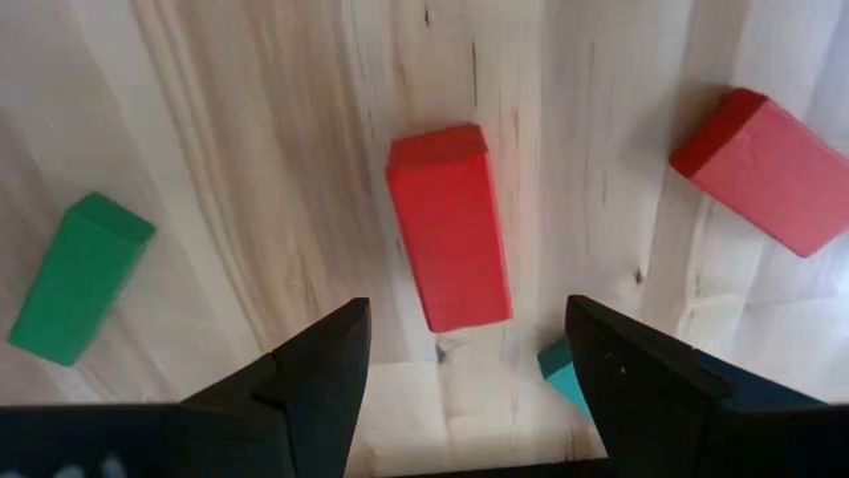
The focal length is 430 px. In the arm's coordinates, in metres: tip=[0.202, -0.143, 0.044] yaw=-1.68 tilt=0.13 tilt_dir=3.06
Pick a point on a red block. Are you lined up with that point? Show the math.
Red block: pixel (449, 227)
Where the gripper would land: (466, 257)
Error right in the picture ≈ -0.005 m
Error up in the picture ≈ 0.010 m
Picture right, in the arm's axes = (cos(yaw), sin(yaw)) = (cos(-1.68), sin(-1.68)) = (-0.109, -0.994)
Picture up, in the arm's axes = (-sin(yaw), cos(yaw)) = (0.994, -0.109)
Move = error right * picture right + error up * picture up = -0.005 * (-0.109, -0.994) + 0.010 * (0.994, -0.109) = (0.010, 0.004) m
New position = tip + move = (0.202, -0.143) + (0.010, 0.004) = (0.212, -0.139) m
Distance to move = sqrt(0.010^2 + 0.004^2) = 0.011 m
Lined up (within 0.02 m)? 0.011 < 0.02, so yes
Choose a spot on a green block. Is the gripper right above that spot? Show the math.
Green block: pixel (80, 278)
Where the gripper would land: (466, 257)
Error right in the picture ≈ -0.142 m
Error up in the picture ≈ -0.020 m
Picture right, in the arm's axes = (cos(yaw), sin(yaw)) = (cos(-1.68), sin(-1.68)) = (-0.109, -0.994)
Picture up, in the arm's axes = (-sin(yaw), cos(yaw)) = (0.994, -0.109)
Move = error right * picture right + error up * picture up = -0.142 * (-0.109, -0.994) + (-0.020) * (0.994, -0.109) = (-0.004, 0.143) m
New position = tip + move = (0.202, -0.143) + (-0.004, 0.143) = (0.198, 0.000) m
Distance to move = sqrt((-0.004)^2 + 0.143^2) = 0.143 m
Lined up (within 0.02 m)? 0.143 >= 0.02, so no
